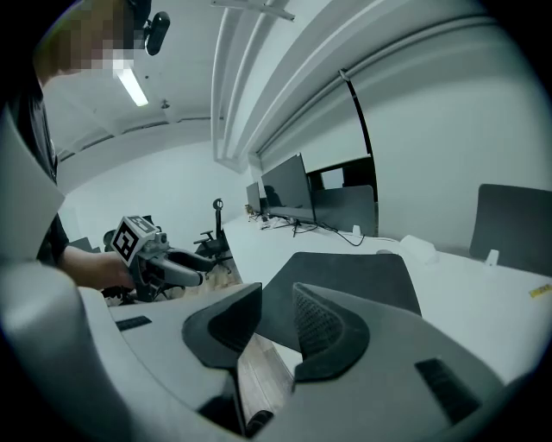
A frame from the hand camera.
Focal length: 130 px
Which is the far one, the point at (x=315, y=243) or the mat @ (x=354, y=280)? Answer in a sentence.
My answer is the point at (x=315, y=243).

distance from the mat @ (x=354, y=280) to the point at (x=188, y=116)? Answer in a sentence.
My estimate is 3.96 m.

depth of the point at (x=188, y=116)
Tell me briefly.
Around 2.21 m.

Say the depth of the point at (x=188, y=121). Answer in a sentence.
It's about 2.26 m away.

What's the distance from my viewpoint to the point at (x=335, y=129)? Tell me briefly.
0.81 m, roughly.

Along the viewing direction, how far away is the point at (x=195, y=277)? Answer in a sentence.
The depth is 0.19 m.

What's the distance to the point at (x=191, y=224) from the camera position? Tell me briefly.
2.42 m or so.

